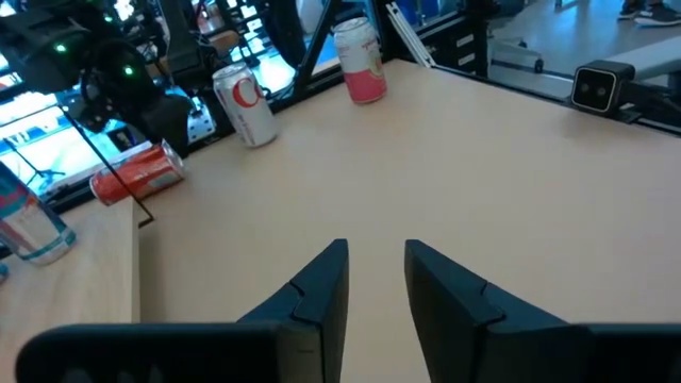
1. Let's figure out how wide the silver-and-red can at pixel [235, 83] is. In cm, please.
around 6.2 cm
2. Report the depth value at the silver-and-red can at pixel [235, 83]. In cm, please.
around 50.3 cm
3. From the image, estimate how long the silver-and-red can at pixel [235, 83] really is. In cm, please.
around 12.8 cm
